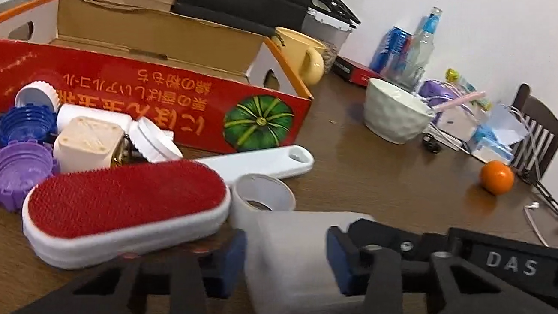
Operator: Give me the depth of the white bowl at <397, 116>. Report lengths in millimeters.
Robot: 441
Operator: Give me the depth of the cardboard box at <197, 77>. Report lengths in millimeters.
Robot: 232
Operator: Give me the depth of the yellow mug at <301, 50>. Report lengths in millimeters.
Robot: 502
